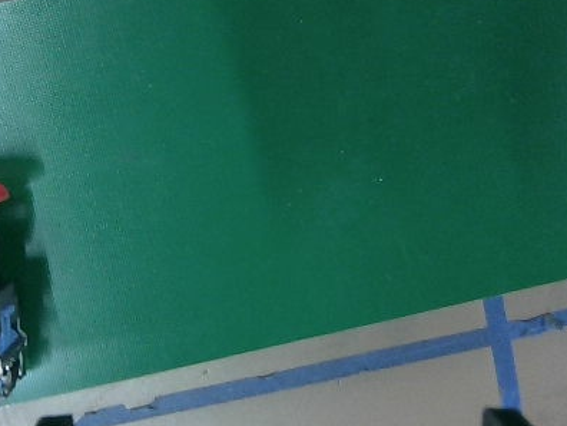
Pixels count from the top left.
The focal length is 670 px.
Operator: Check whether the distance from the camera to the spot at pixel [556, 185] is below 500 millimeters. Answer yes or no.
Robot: yes
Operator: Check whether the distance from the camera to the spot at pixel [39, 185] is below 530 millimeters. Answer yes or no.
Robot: yes
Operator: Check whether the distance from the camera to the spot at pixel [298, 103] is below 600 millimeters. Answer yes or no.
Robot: yes
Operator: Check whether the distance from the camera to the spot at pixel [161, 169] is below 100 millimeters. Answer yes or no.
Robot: no
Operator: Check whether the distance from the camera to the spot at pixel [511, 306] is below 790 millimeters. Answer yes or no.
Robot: yes
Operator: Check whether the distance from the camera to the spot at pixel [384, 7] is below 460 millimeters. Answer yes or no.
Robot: yes
